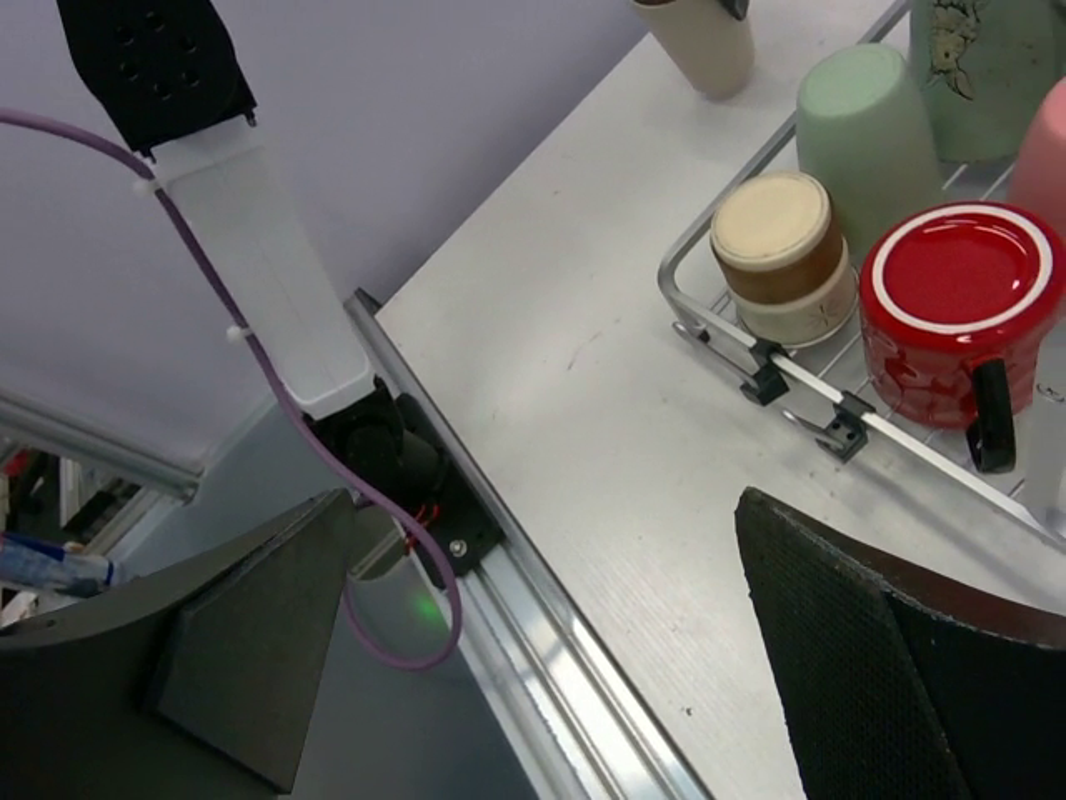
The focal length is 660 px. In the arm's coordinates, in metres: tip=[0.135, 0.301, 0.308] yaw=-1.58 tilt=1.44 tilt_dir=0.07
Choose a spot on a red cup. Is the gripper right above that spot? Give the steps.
Red cup: pixel (963, 282)
Spot straight below the gripper: (807, 674)
Offset right in the picture ~ 0.121 m
Offset up in the picture ~ 0.137 m
Picture right, in the arm's axes = (cos(yaw), sin(yaw)) = (cos(-1.58), sin(-1.58)) = (-0.009, -1.000)
Picture up, in the arm's axes = (-sin(yaw), cos(yaw)) = (1.000, -0.009)
Move = offset right * picture right + offset up * picture up = 0.121 * (-0.009, -1.000) + 0.137 * (1.000, -0.009) = (0.136, -0.122) m
Goal = tip + move = (0.135, 0.301) + (0.136, -0.122) = (0.271, 0.179) m
Distance to move = sqrt(0.136**2 + (-0.122)**2) = 0.183 m
Lined up (within 0.02 m)? 0.183 >= 0.02, so no
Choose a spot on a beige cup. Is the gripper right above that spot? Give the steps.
Beige cup: pixel (778, 245)
Spot straight below the gripper: (807, 674)
Offset right in the picture ~ 0.050 m, after correcting for the viewing angle (in raw pixels, the point is left of the landing spot)
Offset up in the picture ~ 0.189 m
Picture right, in the arm's axes = (cos(yaw), sin(yaw)) = (cos(-1.58), sin(-1.58)) = (-0.009, -1.000)
Picture up, in the arm's axes = (-sin(yaw), cos(yaw)) = (1.000, -0.009)
Move = offset right * picture right + offset up * picture up = 0.050 * (-0.009, -1.000) + 0.189 * (1.000, -0.009) = (0.189, -0.052) m
Goal = tip + move = (0.135, 0.301) + (0.189, -0.052) = (0.324, 0.249) m
Distance to move = sqrt(0.189**2 + (-0.052)**2) = 0.196 m
Lined up (within 0.02 m)? 0.196 >= 0.02, so no
